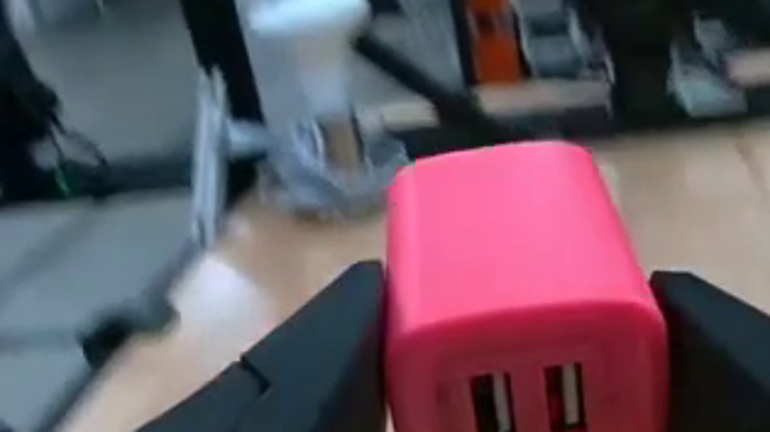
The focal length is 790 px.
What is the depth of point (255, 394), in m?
0.068
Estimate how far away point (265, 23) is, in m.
0.568
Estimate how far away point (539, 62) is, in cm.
250.8
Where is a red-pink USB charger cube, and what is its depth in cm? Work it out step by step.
Pixel: (521, 325)
Opposite edges: (385, 339), (660, 311)
Size in the image = √((660 − 385)² + (339 − 311)²) = 276 px
Actual size ≈ 2.9 cm
Distance from the camera = focal length × actual size ÷ size in the image = 790 × 2.9 ÷ 276 = 8.3 cm
